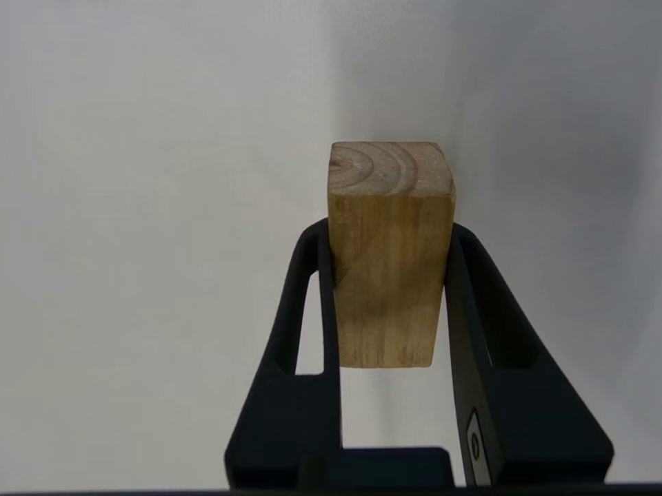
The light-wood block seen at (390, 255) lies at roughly 11 cm from the camera.
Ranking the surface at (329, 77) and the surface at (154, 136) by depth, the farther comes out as the surface at (154, 136).
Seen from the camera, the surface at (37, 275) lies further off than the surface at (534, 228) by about 7 cm.
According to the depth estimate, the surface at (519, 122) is 14 cm from the camera.
